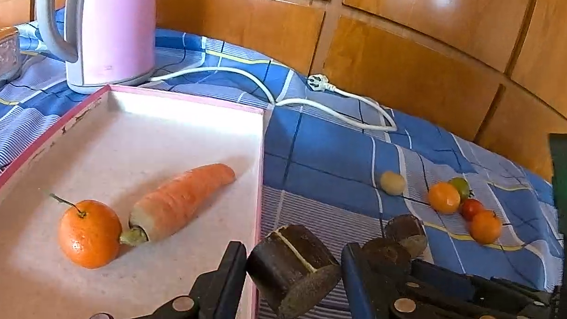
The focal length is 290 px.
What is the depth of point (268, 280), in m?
0.104
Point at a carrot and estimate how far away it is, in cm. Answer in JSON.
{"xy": [166, 209], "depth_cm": 15.8}
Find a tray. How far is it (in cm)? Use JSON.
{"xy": [108, 141], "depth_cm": 23.2}
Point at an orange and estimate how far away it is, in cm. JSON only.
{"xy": [444, 198], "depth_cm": 28.2}
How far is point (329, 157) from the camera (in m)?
0.313
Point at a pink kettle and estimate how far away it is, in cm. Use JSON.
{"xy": [106, 44], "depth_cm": 28.0}
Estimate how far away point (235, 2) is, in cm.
44.3
